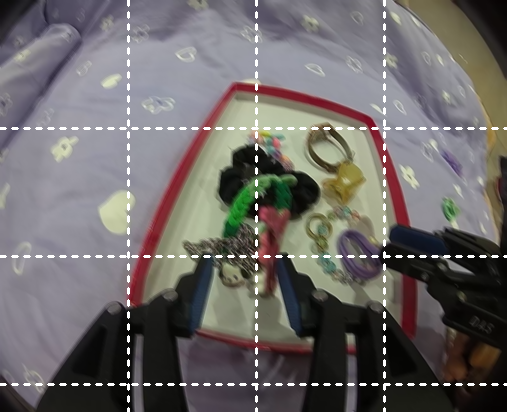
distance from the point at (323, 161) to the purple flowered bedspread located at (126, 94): 28 cm
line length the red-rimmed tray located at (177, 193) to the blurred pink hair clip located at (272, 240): 8 cm
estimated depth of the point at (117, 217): 14 cm
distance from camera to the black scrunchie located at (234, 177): 16 cm
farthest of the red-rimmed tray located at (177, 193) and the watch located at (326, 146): the watch
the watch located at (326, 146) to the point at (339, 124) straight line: 7 cm
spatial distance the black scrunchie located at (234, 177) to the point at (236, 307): 10 cm
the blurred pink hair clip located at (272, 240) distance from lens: 13 cm
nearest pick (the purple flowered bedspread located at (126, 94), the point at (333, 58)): the purple flowered bedspread located at (126, 94)
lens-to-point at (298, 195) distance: 15 cm
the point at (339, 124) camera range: 24 cm
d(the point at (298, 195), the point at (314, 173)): 5 cm
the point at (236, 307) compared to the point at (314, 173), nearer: the point at (236, 307)
